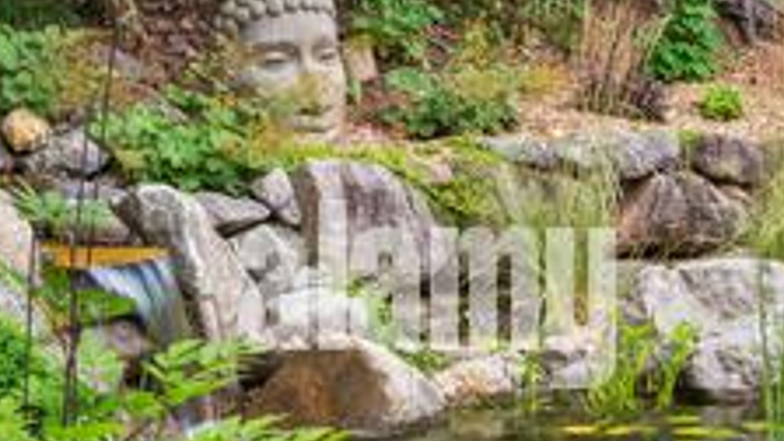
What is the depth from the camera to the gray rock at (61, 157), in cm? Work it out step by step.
Edge pixels: (24, 160), (109, 158)
Physical span across the line of sight ≈ 34.9 cm
Apparent span = √((109 − 24)² + (160 − 158)²) = 85 px
Focal length ≈ 1970 px
Distance = focal length × physical span ÷ apparent span = 1970 × 34.9 ÷ 85 = 808.9 cm
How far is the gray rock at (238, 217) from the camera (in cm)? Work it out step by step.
Edge pixels: (198, 202), (270, 211)
Physical span across the line of sight ≈ 29.8 cm
Apparent span = √((270 − 198)² + (211 − 202)²) = 73 px
Distance = focal length × physical span ÷ apparent span = 1970 × 29.8 ÷ 73 = 804.2 cm
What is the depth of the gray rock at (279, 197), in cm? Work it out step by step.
Edge pixels: (265, 173), (297, 227)
Physical span across the line of sight ≈ 26.3 cm
Apparent span = √((297 − 265)² + (227 − 173)²) = 63 px
Distance = focal length × physical span ÷ apparent span = 1970 × 26.3 ÷ 63 = 822.4 cm
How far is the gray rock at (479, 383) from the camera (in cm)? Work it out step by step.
Edge pixels: (436, 384), (523, 370)
Physical span across the line of sight ≈ 34.0 cm
Apparent span = √((523 − 436)² + (384 − 370)²) = 88 px
Distance = focal length × physical span ÷ apparent span = 1970 × 34.0 ÷ 88 = 761.1 cm
